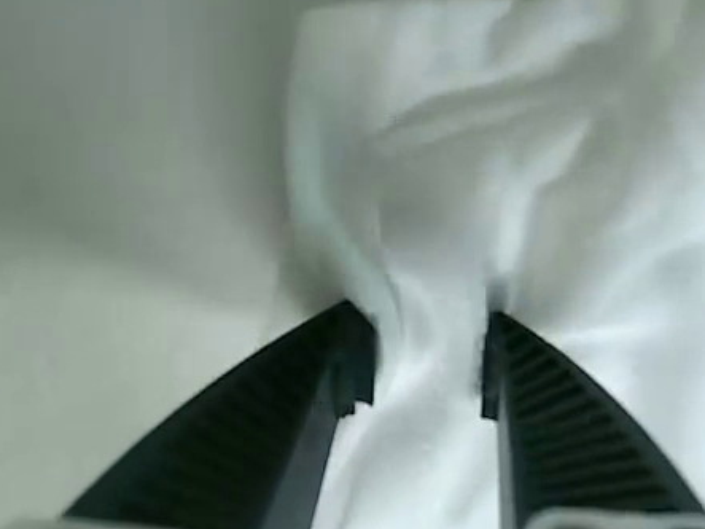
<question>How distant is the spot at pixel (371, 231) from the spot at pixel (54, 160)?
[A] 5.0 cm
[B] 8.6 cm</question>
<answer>A</answer>
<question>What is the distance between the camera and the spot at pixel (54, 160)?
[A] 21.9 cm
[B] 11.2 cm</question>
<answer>B</answer>
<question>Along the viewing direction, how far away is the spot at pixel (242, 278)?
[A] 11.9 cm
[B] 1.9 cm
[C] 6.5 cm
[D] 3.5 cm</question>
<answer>A</answer>
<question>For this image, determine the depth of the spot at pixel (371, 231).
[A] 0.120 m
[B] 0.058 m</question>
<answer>A</answer>
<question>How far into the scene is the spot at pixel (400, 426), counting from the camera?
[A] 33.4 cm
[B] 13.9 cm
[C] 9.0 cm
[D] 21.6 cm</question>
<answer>B</answer>
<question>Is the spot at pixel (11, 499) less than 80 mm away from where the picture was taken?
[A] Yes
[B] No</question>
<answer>B</answer>
